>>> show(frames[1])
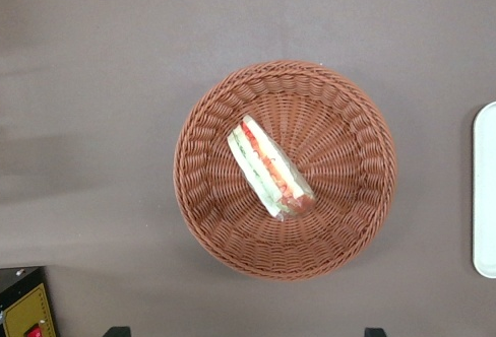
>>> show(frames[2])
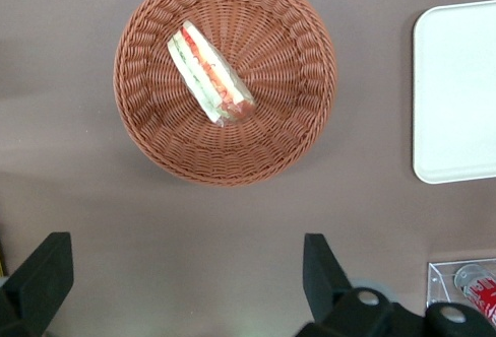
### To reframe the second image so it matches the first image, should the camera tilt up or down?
up

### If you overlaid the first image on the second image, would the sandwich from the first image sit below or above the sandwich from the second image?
below

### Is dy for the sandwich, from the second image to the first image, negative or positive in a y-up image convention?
negative

